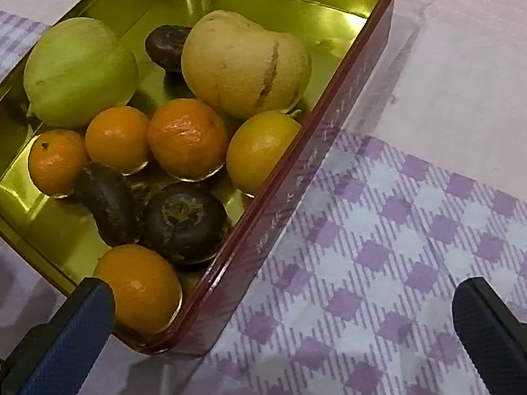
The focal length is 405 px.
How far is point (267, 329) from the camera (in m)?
0.167
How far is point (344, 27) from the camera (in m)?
0.254
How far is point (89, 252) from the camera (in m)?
0.190
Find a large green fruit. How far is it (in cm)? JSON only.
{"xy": [80, 72], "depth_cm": 18.3}
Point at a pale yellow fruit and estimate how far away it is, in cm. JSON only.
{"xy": [242, 64], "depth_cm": 17.4}
